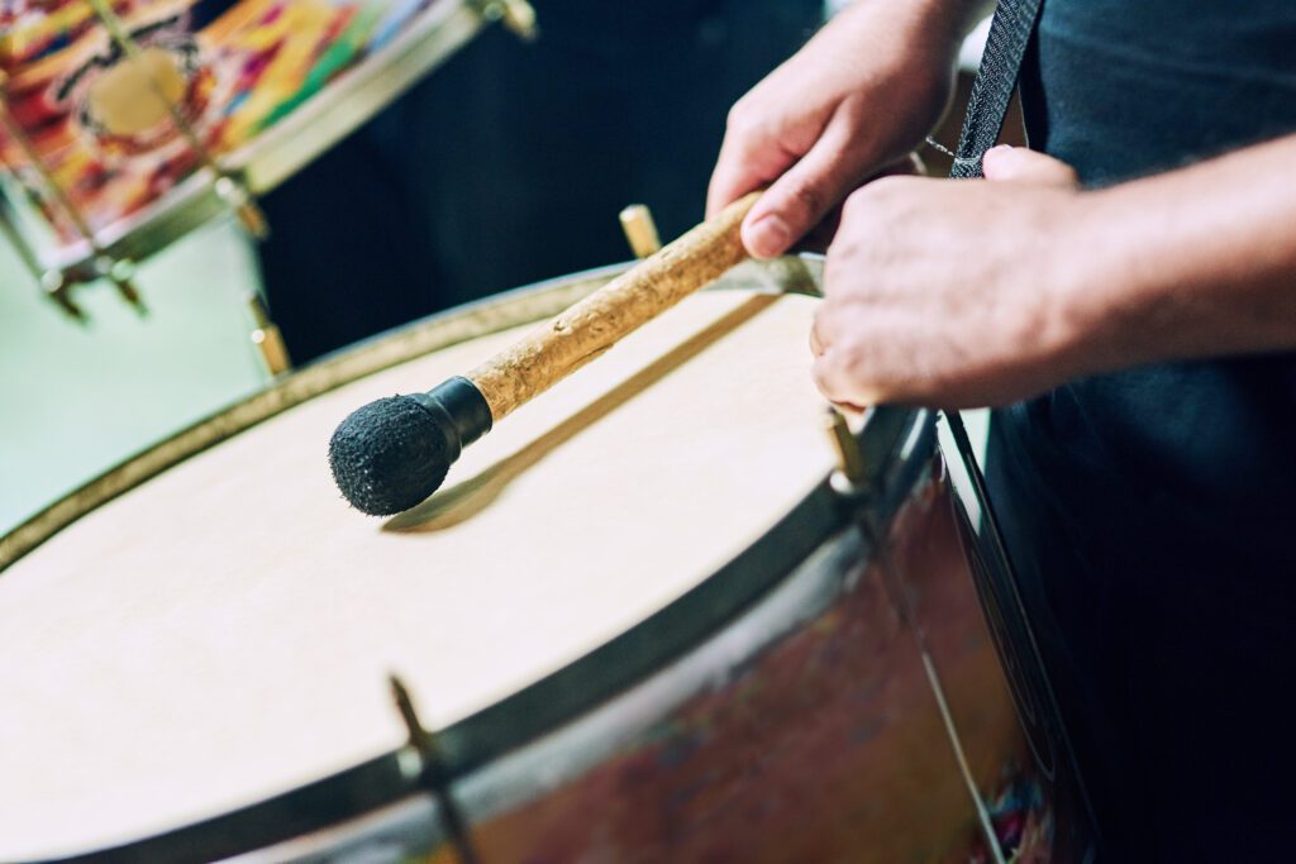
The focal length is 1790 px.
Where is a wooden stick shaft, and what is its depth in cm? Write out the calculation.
Pixel: (611, 311)
Edges: (485, 396), (757, 195)
Size in the image = sqrt((757 - 485)**2 + (396 - 195)**2) = 338 px
Real size ~ 13.0 cm
Depth = focal length * real size / size in the image = 1790 * 13.0 / 338 = 68.8 cm
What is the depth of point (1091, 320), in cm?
54.9
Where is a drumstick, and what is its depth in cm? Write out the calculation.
Pixel: (515, 375)
Edges: (339, 487), (756, 196)
Size in the image = sqrt((756 - 339)**2 + (487 - 196)**2) = 508 px
Real size ~ 19.0 cm
Depth = focal length * real size / size in the image = 1790 * 19.0 / 508 = 66.9 cm
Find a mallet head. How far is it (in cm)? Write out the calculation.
Pixel: (405, 445)
Edges: (338, 488), (481, 396)
Size in the image = sqrt((481 - 338)**2 + (488 - 396)**2) = 170 px
Real size ~ 6.0 cm
Depth = focal length * real size / size in the image = 1790 * 6.0 / 170 = 63.2 cm
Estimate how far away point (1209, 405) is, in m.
0.623
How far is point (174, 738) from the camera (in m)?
0.572
